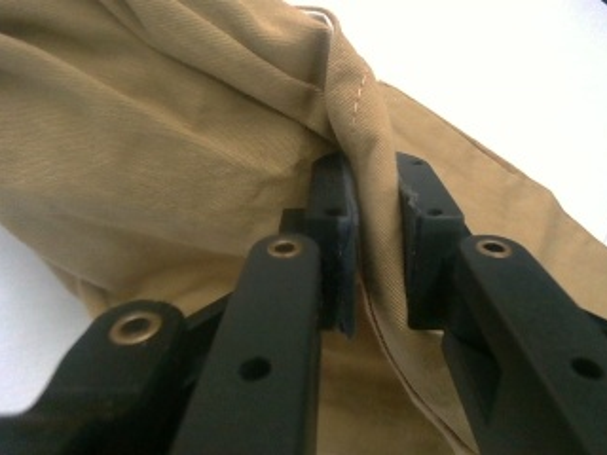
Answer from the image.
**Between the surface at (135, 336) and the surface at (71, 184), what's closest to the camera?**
the surface at (135, 336)

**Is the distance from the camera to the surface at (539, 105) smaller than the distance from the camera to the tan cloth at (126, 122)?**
no

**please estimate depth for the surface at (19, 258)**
0.144 metres

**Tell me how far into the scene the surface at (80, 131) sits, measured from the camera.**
0.105 metres

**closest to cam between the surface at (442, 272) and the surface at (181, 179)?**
the surface at (442, 272)

